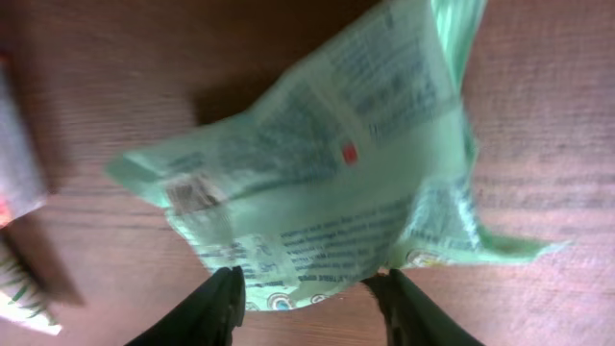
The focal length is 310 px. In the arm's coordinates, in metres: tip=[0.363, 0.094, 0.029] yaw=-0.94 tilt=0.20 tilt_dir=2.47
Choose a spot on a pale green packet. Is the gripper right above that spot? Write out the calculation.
Pale green packet: at (310, 191)
Spot straight below the gripper: (309, 267)
Gap right in the image ≈ -0.001 m
Gap up in the image ≈ 0.026 m
Image right, in the arm's axes = (cos(yaw), sin(yaw)) = (cos(-0.94), sin(-0.94)) = (0.590, -0.808)
Image up, in the arm's axes = (-sin(yaw), cos(yaw)) = (0.808, 0.590)
Move = gap right × image right + gap up × image up = -0.001 × (0.590, -0.808) + 0.026 × (0.808, 0.590) = (0.020, 0.016) m
Goal = tip + move = (0.363, 0.094) + (0.020, 0.016) = (0.383, 0.110) m
Distance to move = √(0.020² + 0.016²) = 0.026 m
Lined up (within 0.02 m)? 0.026 ≥ 0.02, so no
